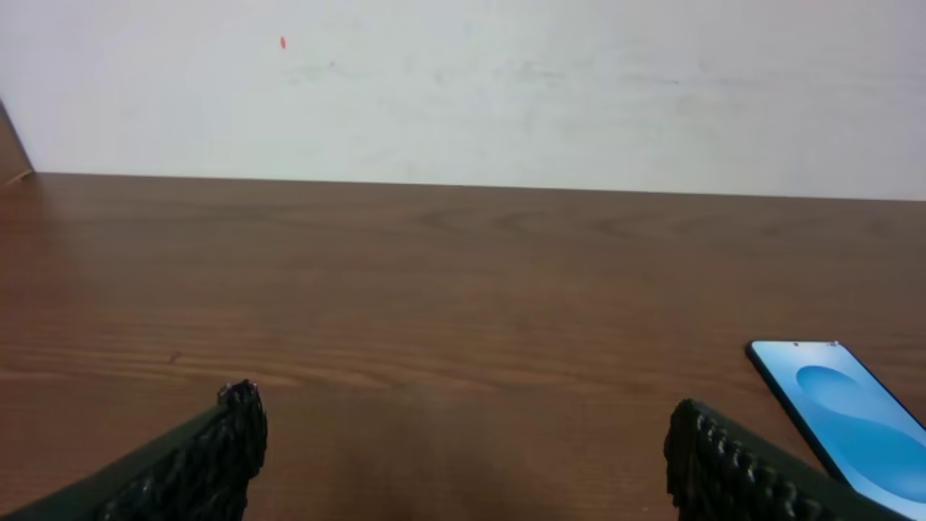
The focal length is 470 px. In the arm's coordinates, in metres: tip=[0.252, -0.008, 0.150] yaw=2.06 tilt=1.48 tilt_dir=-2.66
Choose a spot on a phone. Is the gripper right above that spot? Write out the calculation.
Phone: pixel (863, 433)
Where the gripper would land: below the picture
Offset right in the picture ~ 0.252 m
Offset up in the picture ~ 0.126 m
Picture right, in the arm's axes = (cos(yaw), sin(yaw)) = (cos(2.06), sin(2.06)) = (-0.470, 0.883)
Picture up, in the arm's axes = (-sin(yaw), cos(yaw)) = (-0.883, -0.470)
Move = offset right * picture right + offset up * picture up = 0.252 * (-0.470, 0.883) + 0.126 * (-0.883, -0.470) = (-0.230, 0.163) m
Target = tip + move = (0.252, -0.008) + (-0.230, 0.163) = (0.022, 0.155) m
Distance to move = sqrt((-0.230)**2 + 0.163**2) = 0.282 m
Lined up (within 0.02 m)? 0.282 >= 0.02, so no
